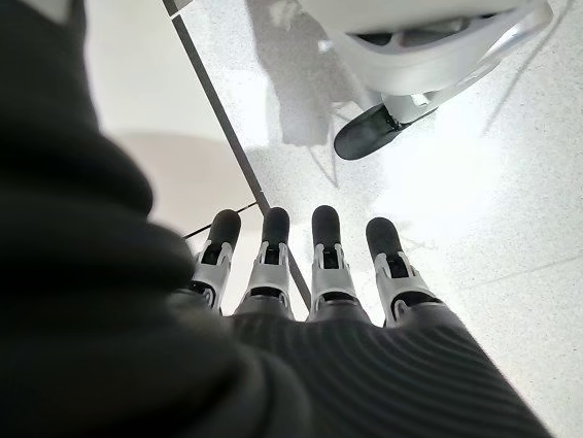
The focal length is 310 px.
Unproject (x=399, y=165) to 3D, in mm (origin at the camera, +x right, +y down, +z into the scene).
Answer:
(183, -92, 535)

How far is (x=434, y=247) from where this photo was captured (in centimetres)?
54.9

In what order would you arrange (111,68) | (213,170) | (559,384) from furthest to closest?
(559,384) → (213,170) → (111,68)

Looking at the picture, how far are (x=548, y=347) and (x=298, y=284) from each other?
439 mm

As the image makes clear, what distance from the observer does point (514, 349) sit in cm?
54.8

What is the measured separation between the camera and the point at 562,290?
20.28 inches

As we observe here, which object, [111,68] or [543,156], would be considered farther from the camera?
[543,156]

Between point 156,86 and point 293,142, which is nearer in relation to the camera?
point 156,86

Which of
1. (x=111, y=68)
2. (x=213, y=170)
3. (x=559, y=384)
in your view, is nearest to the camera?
(x=111, y=68)

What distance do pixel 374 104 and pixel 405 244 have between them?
0.820 feet

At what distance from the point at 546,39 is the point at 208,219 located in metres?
0.54

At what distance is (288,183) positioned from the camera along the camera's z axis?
581 mm

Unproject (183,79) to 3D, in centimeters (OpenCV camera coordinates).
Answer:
(-16.5, -21.3, 46.2)

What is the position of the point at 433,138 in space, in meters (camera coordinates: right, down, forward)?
(0.231, -0.132, 0.516)

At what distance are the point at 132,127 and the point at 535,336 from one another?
697 millimetres

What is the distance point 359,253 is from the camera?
0.58m

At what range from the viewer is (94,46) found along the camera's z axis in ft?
1.07

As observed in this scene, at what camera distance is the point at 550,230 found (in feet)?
1.65

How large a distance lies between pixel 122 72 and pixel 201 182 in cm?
15.5

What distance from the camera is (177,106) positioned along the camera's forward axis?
0.42 metres

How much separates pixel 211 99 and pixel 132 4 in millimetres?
164

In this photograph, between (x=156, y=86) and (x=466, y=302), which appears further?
(x=466, y=302)

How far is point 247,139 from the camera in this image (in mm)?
581
